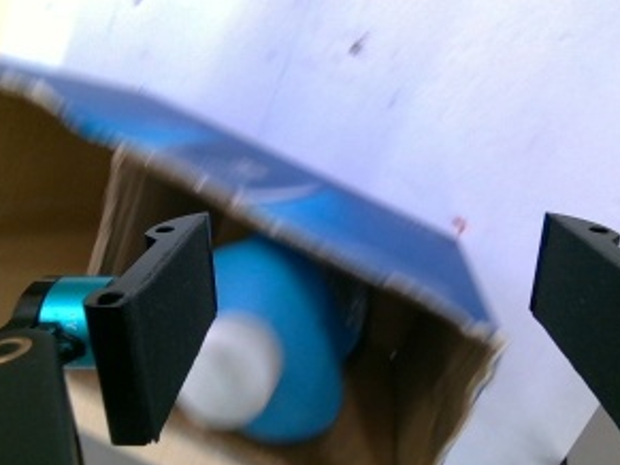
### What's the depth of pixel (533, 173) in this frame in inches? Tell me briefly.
11.6 inches, roughly.

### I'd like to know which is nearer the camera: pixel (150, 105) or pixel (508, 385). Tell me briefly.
Pixel (150, 105) is in front.

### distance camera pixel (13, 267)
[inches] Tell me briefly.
9.6 inches from the camera.

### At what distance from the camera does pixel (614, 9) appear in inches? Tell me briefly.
Roughly 10.5 inches from the viewpoint.

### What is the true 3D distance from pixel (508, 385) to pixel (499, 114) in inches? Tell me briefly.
Estimated: 7.4 inches.

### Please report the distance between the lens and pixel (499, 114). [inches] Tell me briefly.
About 11.5 inches from the camera.

